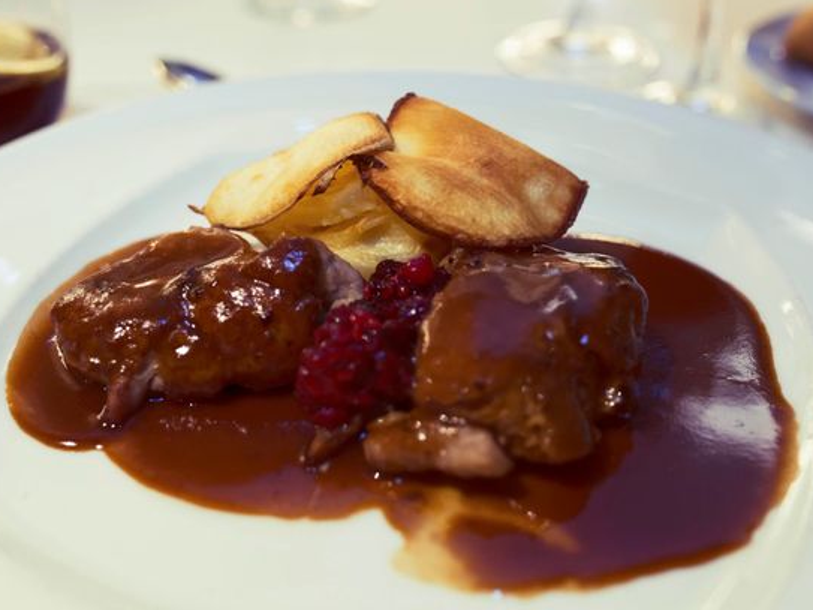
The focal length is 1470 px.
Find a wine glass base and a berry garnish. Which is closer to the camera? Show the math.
Wine glass base: at (581, 54), depth ~ 56.9 cm
Berry garnish: at (369, 346), depth ~ 34.7 cm
Comparison: 34.7 < 56.9
Closer to the camera: berry garnish
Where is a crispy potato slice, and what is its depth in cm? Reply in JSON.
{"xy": [470, 179], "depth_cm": 37.7}
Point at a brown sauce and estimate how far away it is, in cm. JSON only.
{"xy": [523, 514], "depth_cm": 33.3}
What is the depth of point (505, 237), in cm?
36.9
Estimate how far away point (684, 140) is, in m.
0.442
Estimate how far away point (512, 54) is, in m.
0.566
